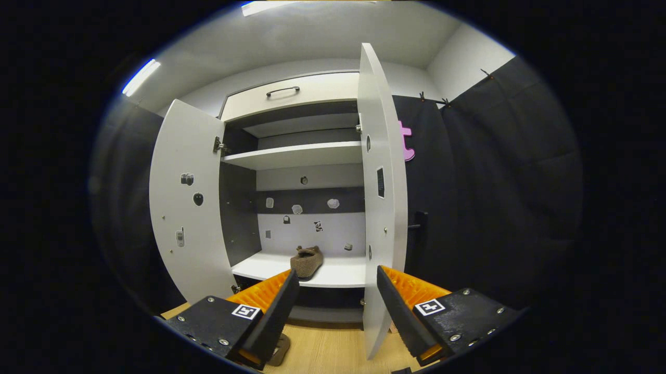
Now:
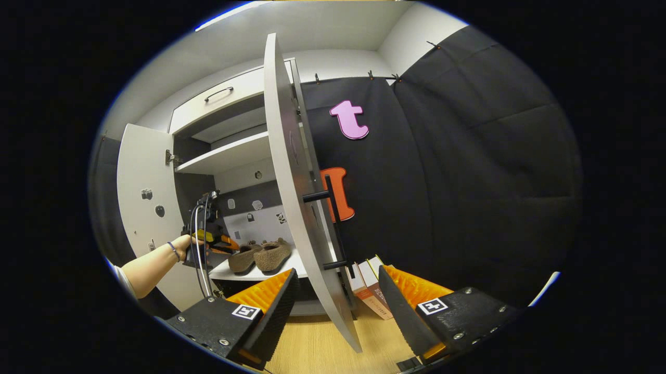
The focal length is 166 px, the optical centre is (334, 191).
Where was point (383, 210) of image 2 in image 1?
[414, 234]
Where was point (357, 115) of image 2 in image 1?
[406, 137]
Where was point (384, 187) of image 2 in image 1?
[419, 211]
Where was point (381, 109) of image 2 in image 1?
[428, 134]
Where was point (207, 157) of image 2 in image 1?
[264, 153]
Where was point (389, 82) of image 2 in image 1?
[438, 106]
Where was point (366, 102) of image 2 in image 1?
[415, 125]
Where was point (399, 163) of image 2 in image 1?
[437, 190]
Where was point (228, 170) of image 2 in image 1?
[271, 169]
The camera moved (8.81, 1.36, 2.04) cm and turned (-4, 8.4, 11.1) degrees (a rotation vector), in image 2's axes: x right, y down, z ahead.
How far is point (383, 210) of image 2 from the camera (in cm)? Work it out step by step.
Match in image 1: (414, 234)
Lens distortion: too large to triangulate
Depth ≈ 87.6 cm
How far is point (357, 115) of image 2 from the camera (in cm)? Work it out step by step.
Match in image 1: (406, 137)
Lens distortion: too large to triangulate
Depth ≈ 89.0 cm
